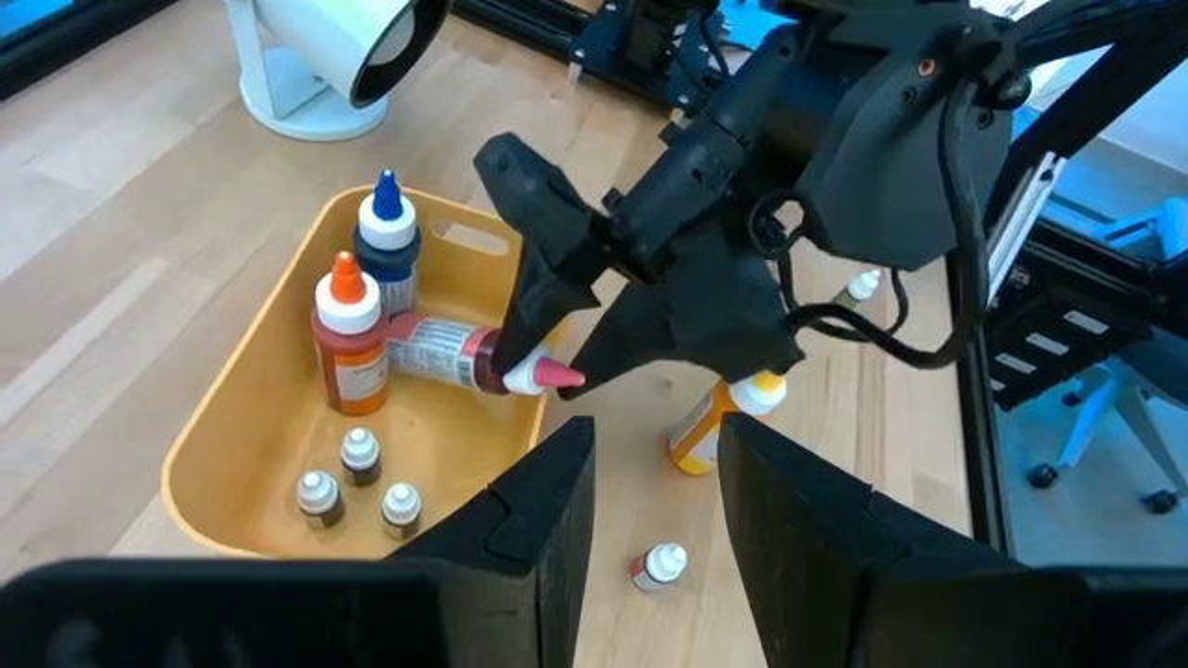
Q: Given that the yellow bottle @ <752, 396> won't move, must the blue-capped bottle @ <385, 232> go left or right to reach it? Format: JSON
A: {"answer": "right"}
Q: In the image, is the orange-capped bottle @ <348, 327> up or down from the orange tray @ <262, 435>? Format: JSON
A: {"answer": "up"}
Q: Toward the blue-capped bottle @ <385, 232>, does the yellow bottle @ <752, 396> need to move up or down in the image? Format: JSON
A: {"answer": "up"}
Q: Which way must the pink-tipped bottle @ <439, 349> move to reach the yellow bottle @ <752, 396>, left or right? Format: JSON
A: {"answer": "right"}
